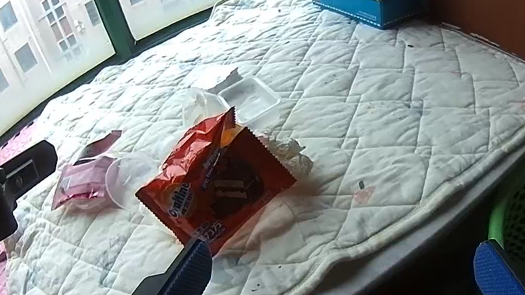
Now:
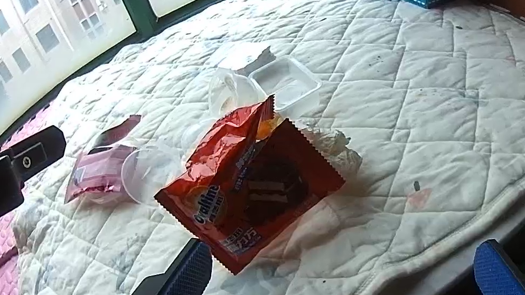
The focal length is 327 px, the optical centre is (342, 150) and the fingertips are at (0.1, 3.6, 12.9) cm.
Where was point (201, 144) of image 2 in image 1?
[174, 151]
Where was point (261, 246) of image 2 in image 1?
[226, 237]
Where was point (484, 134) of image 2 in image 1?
[425, 139]
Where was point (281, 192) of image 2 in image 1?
[241, 189]
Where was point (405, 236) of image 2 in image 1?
[350, 227]
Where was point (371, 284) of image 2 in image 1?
[319, 267]
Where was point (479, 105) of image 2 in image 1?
[422, 114]
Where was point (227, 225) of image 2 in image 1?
[196, 218]
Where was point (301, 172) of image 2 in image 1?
[258, 172]
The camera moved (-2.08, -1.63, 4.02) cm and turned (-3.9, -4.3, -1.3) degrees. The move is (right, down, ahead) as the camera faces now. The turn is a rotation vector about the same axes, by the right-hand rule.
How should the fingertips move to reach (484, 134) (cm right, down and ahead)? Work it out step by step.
In image 1: (425, 139)
Lens distortion: too large to triangulate
Depth by eye ≈ 28.3 cm
Right of the camera ≈ 13.2 cm
Down from the camera ≈ -1.5 cm
Offset = (right, down, depth) − fingertips = (13.2, -1.5, 28.3) − (0.1, 3.6, 12.9) = (13.1, -5.1, 15.4) cm
If I closed now, would that point be between the fingertips? no
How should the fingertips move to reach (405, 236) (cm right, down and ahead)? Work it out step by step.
In image 1: (350, 227)
Lens distortion: too large to triangulate
Depth by eye ≈ 23.2 cm
Right of the camera ≈ 4.7 cm
Down from the camera ≈ 6.3 cm
Offset = (right, down, depth) − fingertips = (4.7, 6.3, 23.2) − (0.1, 3.6, 12.9) = (4.6, 2.7, 10.3) cm
If I closed now, would that point be between the fingertips? no
